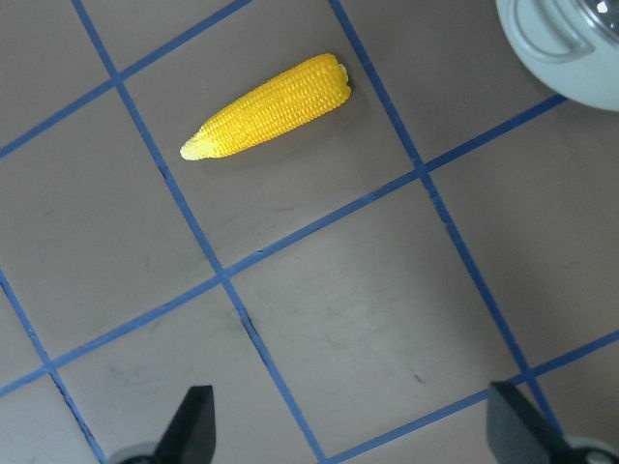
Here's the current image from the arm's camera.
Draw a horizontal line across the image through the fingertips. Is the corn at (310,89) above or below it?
Above.

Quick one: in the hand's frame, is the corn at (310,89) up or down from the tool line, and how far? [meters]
Up: 0.165 meters.

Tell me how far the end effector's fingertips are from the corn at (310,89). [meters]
0.325 meters.

